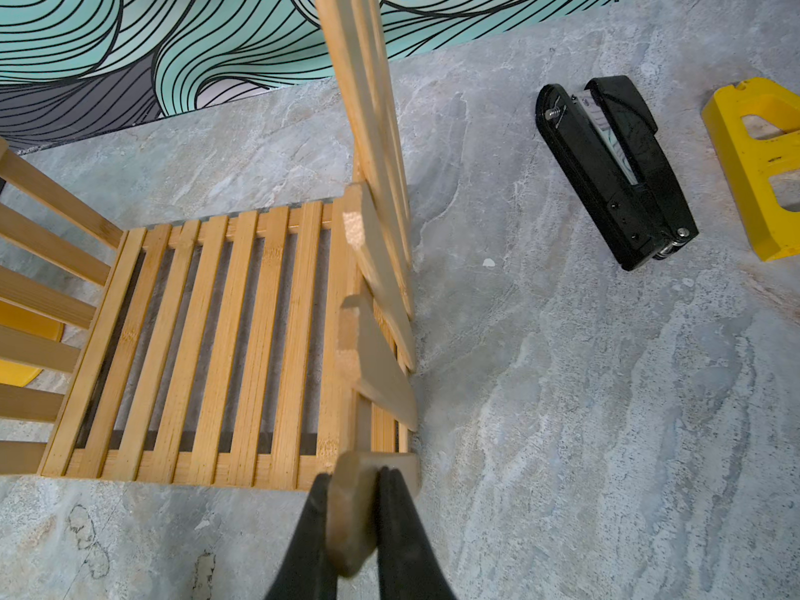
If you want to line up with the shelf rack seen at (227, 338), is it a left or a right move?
Left
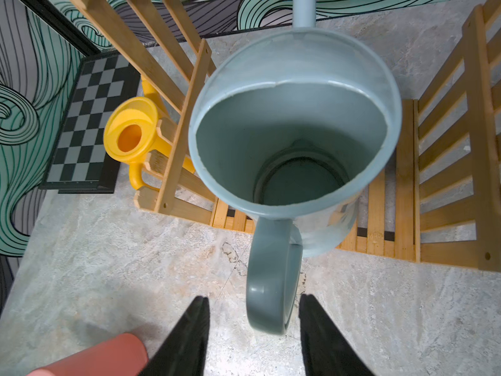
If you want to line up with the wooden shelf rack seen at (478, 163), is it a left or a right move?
Right
